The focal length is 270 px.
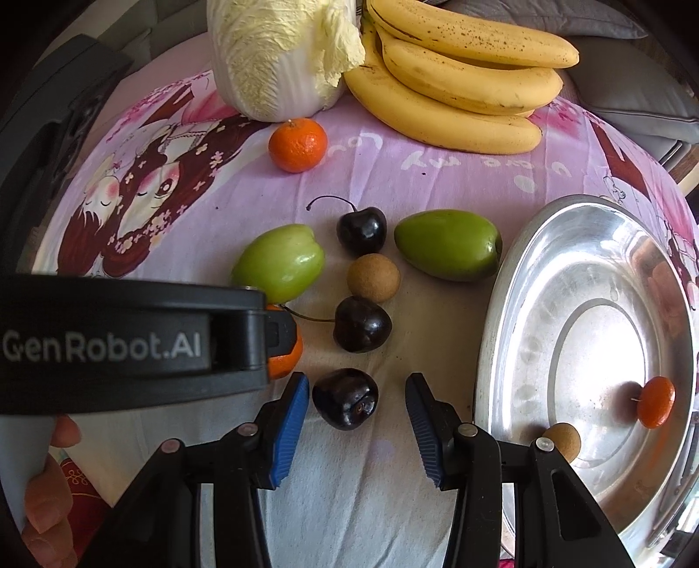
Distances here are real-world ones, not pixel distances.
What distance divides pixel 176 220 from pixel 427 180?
0.630ft

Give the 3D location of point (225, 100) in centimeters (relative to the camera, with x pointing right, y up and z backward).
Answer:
(-11.1, 17.9, -15.9)

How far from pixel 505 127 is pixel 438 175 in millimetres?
77

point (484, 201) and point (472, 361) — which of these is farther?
point (484, 201)

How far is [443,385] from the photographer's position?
12.8 centimetres

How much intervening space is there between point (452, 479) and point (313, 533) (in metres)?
0.103

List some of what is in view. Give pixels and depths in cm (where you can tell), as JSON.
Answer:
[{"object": "steel plate", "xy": [516, 306]}, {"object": "dark cherry", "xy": [345, 399], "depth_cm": 11.3}, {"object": "bananas", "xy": [459, 74]}]

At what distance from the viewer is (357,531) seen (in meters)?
0.108

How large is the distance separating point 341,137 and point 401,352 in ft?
0.529

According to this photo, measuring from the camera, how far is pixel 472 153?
16.8 cm

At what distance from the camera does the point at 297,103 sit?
160mm

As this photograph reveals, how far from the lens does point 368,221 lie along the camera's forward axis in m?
0.137

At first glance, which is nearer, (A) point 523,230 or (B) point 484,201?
(A) point 523,230

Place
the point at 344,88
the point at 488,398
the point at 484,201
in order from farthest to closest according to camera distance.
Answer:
the point at 344,88
the point at 484,201
the point at 488,398

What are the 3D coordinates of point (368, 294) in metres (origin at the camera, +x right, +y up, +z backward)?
(0.007, 0.007, -0.132)

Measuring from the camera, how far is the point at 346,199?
0.160 meters

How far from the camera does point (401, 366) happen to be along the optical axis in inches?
5.22

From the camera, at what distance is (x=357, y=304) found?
12.7cm
